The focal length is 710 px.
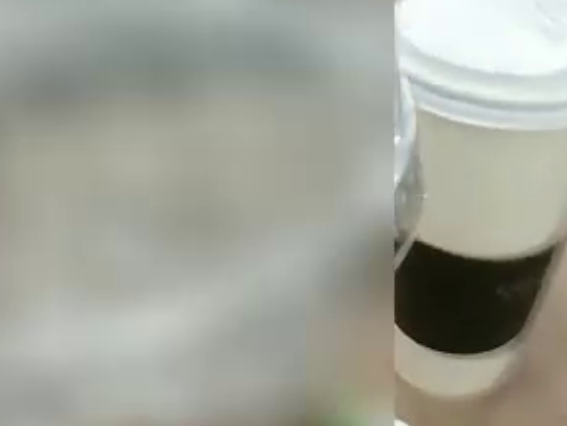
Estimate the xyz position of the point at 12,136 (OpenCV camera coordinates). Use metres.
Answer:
(-0.033, -0.009, 0.082)

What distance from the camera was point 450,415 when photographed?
304 millimetres

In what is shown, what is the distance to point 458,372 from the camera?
0.298m

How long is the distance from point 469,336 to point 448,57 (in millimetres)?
121

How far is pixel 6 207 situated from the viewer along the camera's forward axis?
8.2 centimetres

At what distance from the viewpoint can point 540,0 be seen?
23.4cm

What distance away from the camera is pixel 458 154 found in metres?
0.221

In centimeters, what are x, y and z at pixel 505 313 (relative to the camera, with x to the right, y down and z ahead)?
(8.7, 4.0, 26.9)

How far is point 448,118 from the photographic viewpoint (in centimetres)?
21.0

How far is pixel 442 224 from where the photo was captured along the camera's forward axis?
0.246 m

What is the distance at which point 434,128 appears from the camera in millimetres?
219

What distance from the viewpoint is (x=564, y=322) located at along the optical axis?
1.115ft

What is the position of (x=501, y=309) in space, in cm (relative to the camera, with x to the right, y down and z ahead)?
(8.5, 3.8, 26.7)

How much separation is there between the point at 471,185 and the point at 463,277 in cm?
4.4
